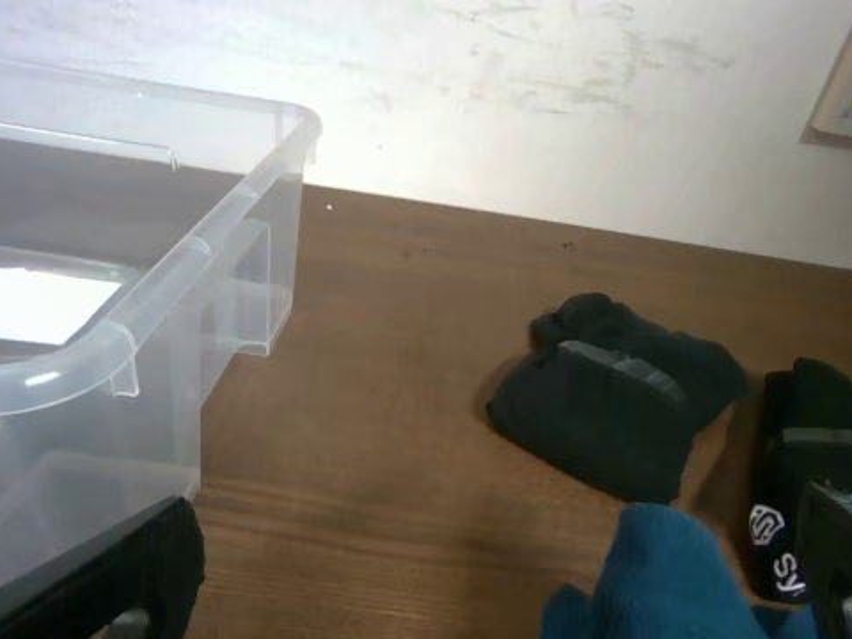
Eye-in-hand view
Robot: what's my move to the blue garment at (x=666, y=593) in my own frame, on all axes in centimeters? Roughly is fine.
Right: 5 centimeters, down: 6 centimeters, forward: 4 centimeters.
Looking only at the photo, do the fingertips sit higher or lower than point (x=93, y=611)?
Higher.
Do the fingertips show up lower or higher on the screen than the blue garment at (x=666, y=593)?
Higher.
